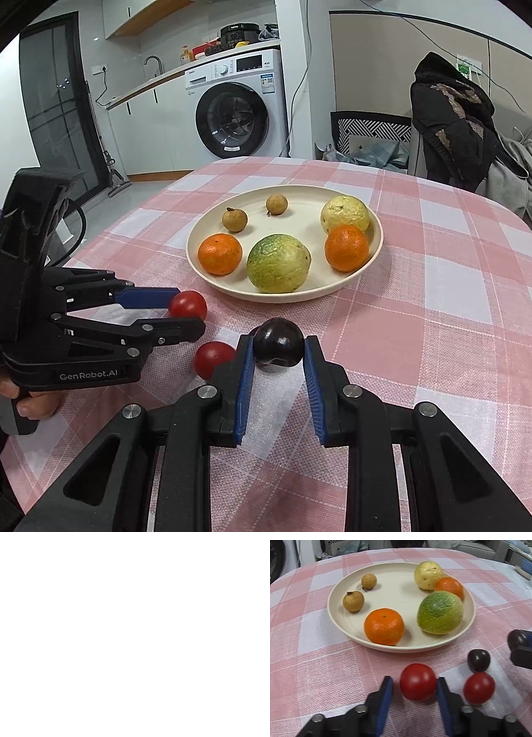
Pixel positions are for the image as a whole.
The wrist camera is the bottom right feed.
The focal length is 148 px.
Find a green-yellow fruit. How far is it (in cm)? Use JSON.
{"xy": [439, 612], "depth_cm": 13.9}
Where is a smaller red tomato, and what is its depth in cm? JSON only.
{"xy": [478, 687], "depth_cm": 11.0}
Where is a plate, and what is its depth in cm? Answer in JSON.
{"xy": [338, 616], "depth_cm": 16.4}
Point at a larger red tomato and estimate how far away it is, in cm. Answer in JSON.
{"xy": [418, 681], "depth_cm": 10.9}
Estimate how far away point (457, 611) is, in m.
0.142
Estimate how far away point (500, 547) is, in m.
1.130
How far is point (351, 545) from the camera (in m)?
1.211
